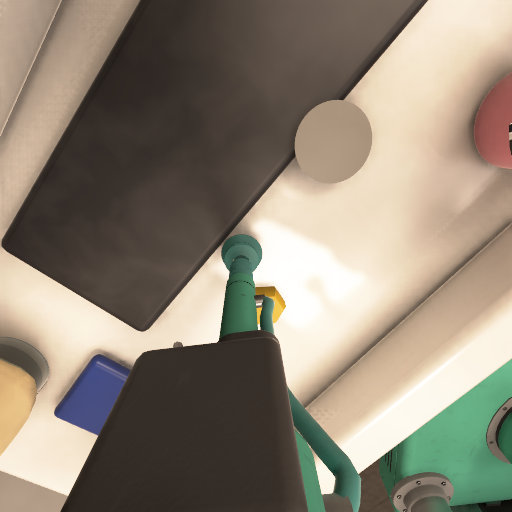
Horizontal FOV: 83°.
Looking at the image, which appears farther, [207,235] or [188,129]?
[207,235]

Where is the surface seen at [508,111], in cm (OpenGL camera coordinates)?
(15.9, 9.1, -18.2)

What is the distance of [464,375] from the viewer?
0.223 metres

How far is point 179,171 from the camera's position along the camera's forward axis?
200 mm

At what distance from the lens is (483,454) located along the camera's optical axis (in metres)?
0.407

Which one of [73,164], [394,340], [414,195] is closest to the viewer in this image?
[73,164]

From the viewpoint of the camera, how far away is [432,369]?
22.2 centimetres

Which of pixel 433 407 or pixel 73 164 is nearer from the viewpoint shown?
pixel 73 164

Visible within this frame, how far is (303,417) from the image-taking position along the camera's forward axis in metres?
0.088

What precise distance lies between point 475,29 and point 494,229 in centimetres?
14.8

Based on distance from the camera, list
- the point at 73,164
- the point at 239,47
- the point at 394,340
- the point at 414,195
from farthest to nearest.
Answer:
the point at 394,340 > the point at 414,195 > the point at 73,164 > the point at 239,47

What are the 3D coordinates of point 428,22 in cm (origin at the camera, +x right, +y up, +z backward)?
(11.2, 15.2, -18.9)

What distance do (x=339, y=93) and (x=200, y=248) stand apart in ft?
0.467

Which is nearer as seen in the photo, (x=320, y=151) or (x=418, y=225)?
(x=320, y=151)

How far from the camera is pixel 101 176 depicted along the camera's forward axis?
0.200m

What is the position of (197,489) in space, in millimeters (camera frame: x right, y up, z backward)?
(-7, -29, -36)

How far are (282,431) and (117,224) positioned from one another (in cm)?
20.6

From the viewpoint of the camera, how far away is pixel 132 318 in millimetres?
242

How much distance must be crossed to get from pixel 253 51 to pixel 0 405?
0.302 metres

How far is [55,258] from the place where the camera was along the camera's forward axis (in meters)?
0.220

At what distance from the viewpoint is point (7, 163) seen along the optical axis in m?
0.211

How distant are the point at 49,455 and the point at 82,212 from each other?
0.980 ft

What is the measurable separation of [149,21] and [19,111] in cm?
11.1
